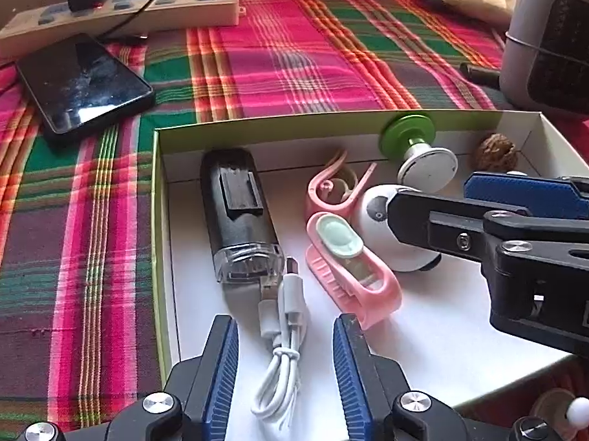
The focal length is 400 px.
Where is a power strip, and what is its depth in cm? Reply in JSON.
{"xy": [211, 3], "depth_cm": 32.0}
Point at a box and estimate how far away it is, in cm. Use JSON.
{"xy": [444, 341], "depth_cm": 15.3}
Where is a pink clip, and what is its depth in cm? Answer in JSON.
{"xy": [372, 297], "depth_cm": 14.3}
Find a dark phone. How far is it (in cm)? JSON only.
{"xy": [81, 88], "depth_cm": 24.4}
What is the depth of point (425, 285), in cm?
17.0
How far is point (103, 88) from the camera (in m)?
0.243
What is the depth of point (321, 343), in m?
0.150
